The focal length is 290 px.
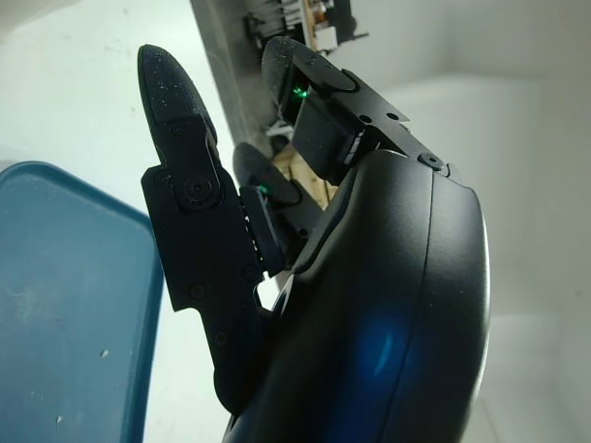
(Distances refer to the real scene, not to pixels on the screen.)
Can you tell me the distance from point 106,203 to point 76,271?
0.233 ft

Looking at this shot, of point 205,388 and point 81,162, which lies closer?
point 81,162

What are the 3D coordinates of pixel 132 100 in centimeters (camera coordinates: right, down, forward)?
(-19.4, -14.5, 33.2)

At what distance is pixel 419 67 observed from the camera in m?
3.85

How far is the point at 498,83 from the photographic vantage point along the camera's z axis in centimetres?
320.7

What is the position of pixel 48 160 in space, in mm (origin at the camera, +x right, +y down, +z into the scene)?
(-207, -52, 230)

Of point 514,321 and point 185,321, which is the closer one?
point 185,321

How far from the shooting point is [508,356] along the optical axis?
136.09 inches

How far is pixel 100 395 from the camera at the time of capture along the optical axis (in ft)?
0.83

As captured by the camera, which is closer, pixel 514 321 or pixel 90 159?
pixel 90 159

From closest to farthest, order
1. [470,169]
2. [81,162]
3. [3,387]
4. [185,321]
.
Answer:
[3,387] < [81,162] < [185,321] < [470,169]

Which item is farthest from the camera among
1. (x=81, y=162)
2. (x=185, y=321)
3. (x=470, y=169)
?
(x=470, y=169)

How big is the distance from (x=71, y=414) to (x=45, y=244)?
0.464 feet

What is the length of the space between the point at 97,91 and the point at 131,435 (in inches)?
13.84

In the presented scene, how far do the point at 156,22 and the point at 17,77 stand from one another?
0.24 meters

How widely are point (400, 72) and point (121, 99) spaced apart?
4303 mm

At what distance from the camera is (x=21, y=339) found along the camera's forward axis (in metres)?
0.20

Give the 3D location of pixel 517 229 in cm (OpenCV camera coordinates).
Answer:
(254.5, 9.3, 345.4)

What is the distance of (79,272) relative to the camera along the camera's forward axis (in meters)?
0.25

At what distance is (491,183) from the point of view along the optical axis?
340.2cm

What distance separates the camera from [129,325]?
0.963ft

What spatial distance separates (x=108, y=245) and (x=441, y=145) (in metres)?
3.81

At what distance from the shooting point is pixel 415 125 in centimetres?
354.4
